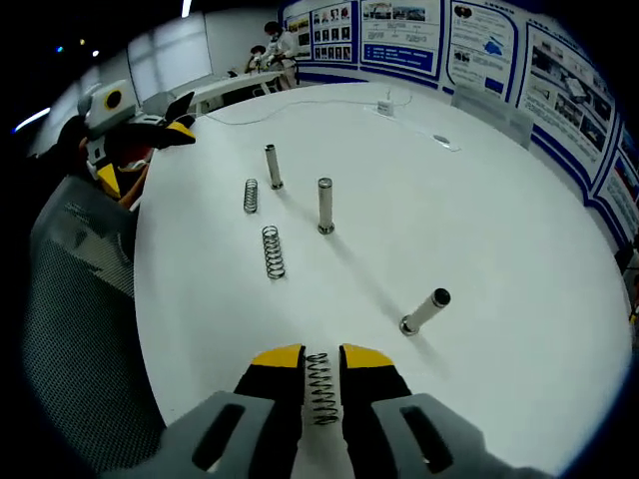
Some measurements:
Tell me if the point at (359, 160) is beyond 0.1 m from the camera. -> yes
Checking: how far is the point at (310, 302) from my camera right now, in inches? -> approx. 6.4 in
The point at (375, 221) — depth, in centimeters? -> approx. 21.7 cm
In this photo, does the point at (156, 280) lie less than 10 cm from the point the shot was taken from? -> no
